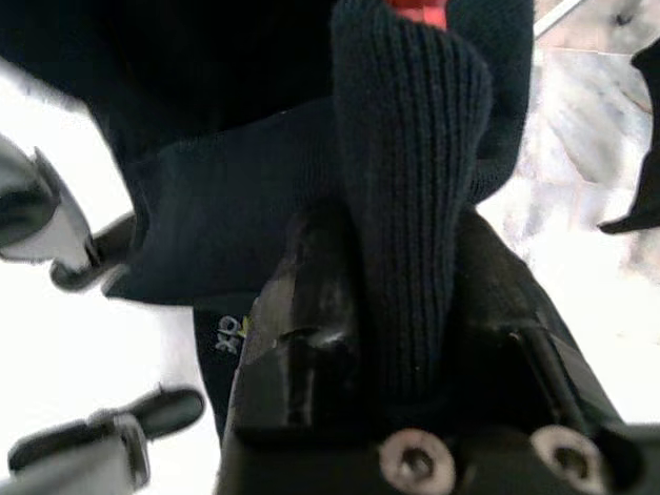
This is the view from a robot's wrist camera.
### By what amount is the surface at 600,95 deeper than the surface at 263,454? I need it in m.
Approx. 0.887 m.

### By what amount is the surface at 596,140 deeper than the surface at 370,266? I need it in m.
Approx. 0.863 m.

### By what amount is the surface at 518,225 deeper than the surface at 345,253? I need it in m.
Approx. 0.792 m.

